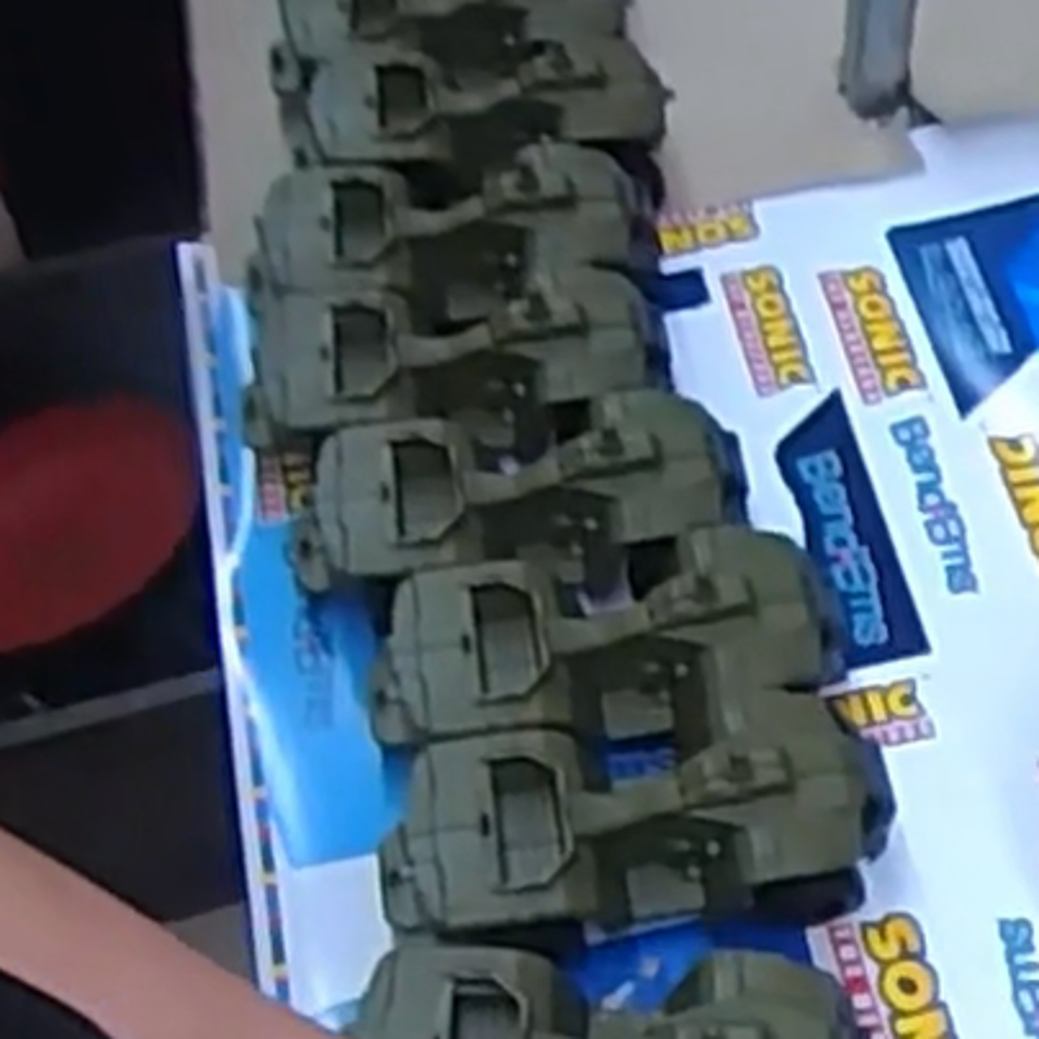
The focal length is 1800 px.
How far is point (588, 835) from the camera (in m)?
0.676
